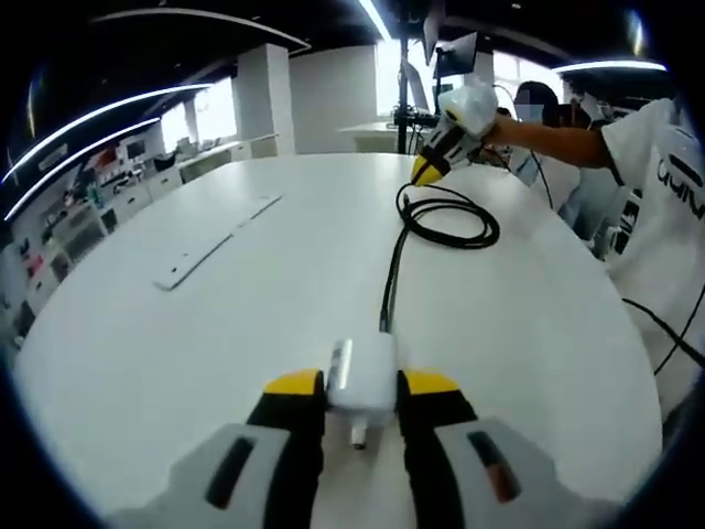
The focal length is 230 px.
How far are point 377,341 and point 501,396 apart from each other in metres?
0.103

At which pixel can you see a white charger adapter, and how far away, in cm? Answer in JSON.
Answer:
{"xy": [367, 364], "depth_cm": 10.1}

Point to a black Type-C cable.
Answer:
(391, 270)

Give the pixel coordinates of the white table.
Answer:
[165,354]

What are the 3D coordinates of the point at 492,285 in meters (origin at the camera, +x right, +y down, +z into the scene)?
(0.137, 0.022, 0.206)

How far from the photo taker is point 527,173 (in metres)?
0.726

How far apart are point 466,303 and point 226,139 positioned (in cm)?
646.7

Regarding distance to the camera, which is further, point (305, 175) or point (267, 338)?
point (305, 175)

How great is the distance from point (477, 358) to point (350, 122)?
5533 millimetres

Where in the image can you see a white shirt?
[661, 187]

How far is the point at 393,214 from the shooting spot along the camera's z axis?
34.2cm

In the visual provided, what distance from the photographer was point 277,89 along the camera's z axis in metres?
3.290

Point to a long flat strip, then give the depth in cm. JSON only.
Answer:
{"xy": [215, 243], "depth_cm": 29.9}

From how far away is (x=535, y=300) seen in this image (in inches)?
7.21

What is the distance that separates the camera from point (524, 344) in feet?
0.481

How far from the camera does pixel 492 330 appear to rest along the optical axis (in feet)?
0.538

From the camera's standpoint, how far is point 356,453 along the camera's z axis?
0.328 feet

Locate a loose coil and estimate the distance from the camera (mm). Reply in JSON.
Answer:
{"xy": [451, 222], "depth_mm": 319}

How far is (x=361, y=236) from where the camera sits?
292mm

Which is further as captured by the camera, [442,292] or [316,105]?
[316,105]

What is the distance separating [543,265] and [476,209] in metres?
0.154

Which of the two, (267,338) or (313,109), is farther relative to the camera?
(313,109)

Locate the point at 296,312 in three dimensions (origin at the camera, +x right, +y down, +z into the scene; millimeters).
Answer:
(-53, 42, 193)
